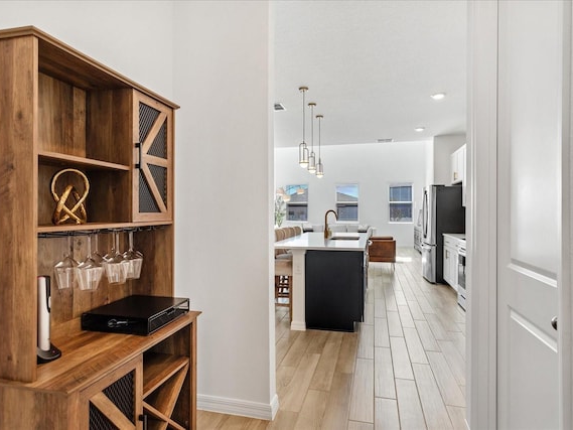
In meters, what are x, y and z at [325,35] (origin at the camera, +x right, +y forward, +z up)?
(0.36, 3.22, 1.62)

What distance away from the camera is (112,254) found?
1.67 meters

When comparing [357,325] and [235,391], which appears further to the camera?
[357,325]

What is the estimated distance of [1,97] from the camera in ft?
3.64

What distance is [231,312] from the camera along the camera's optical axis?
216 centimetres

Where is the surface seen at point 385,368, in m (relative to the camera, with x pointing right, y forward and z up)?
(0.78, 2.79, -1.20)

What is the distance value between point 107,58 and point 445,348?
333 centimetres

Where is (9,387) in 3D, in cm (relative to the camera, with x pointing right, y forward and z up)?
(-82, 107, -51)

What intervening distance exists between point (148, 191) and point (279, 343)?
2.20 metres

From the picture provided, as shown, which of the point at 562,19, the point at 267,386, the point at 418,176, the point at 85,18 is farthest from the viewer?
the point at 418,176

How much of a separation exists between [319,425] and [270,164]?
5.02 feet

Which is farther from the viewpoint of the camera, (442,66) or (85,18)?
(442,66)

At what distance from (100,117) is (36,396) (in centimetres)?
111

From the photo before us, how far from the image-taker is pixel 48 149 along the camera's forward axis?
4.66 feet

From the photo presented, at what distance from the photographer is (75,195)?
57.0 inches

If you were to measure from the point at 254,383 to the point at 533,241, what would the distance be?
165 cm

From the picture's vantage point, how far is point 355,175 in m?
11.2

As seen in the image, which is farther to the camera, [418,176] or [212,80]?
[418,176]

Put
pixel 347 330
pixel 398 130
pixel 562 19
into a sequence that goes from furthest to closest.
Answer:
pixel 398 130 > pixel 347 330 > pixel 562 19

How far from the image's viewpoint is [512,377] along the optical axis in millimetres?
1555

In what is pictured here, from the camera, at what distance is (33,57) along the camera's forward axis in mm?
1083

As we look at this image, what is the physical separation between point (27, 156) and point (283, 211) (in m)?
10.5

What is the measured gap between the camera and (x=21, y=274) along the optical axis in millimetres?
1076
